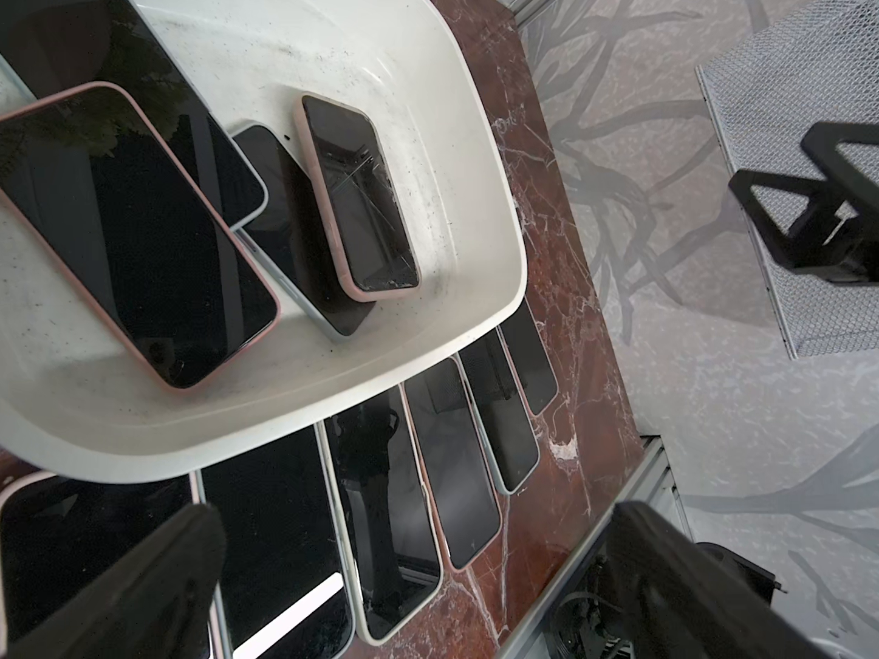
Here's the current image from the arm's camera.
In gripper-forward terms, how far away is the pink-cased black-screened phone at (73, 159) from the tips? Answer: 145 millimeters
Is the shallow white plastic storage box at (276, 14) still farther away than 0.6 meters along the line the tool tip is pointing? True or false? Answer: False
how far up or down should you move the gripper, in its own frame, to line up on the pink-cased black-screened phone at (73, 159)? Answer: Up: 52 millimeters
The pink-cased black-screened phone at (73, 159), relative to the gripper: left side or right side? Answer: Left
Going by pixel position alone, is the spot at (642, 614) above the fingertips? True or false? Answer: False
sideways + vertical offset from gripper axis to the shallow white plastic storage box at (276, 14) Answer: Left: 105 millimeters, up: 125 millimeters
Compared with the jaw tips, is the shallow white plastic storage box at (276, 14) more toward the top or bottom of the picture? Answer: Top
